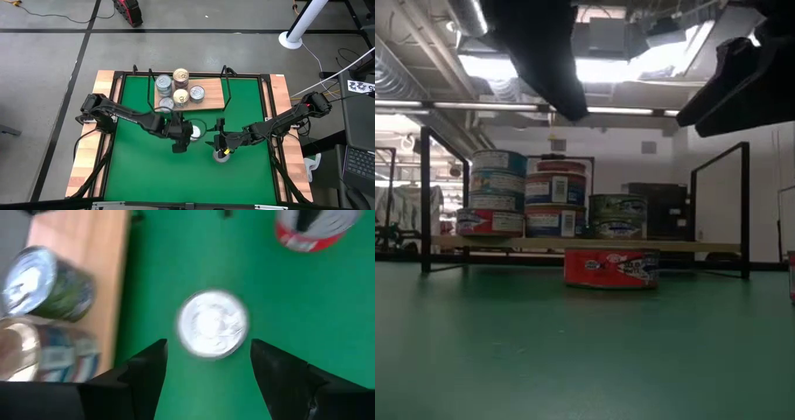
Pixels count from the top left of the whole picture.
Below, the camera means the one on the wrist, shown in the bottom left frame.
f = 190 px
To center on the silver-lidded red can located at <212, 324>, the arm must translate right.
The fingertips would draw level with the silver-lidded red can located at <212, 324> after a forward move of 4 inches.
